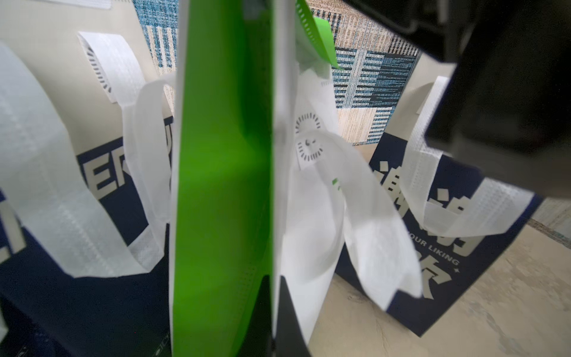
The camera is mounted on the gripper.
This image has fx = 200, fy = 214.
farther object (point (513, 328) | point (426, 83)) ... Point (513, 328).
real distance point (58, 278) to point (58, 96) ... 0.074 m.
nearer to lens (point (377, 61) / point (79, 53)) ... Point (79, 53).
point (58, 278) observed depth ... 0.077 m.
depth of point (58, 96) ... 0.091 m.
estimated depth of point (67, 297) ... 0.080 m.
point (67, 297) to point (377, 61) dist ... 0.685 m.
